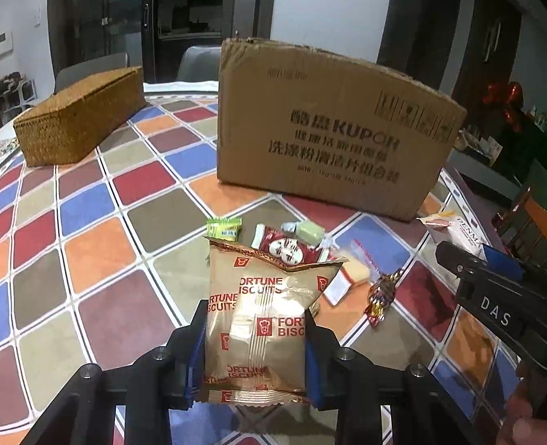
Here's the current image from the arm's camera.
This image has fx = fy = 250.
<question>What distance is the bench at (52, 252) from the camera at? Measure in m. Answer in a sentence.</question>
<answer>The depth is 0.175 m.</answer>
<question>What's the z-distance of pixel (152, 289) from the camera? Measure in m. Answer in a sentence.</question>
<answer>That's 0.172 m.</answer>
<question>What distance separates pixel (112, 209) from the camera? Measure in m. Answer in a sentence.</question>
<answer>The camera is 0.226 m from pixel (112, 209).</answer>
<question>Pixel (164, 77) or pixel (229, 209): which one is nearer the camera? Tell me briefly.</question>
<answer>Pixel (229, 209), it seems.</answer>
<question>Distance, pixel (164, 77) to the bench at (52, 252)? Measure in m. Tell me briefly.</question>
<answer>About 3.677 m.</answer>
